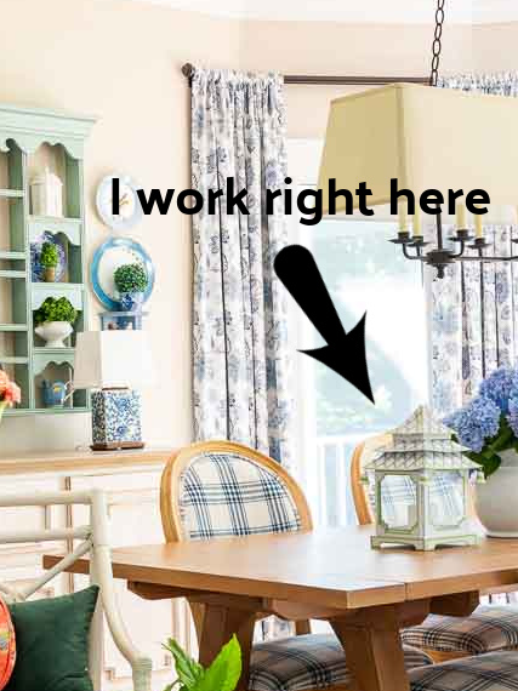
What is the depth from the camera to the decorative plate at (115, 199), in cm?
537.5
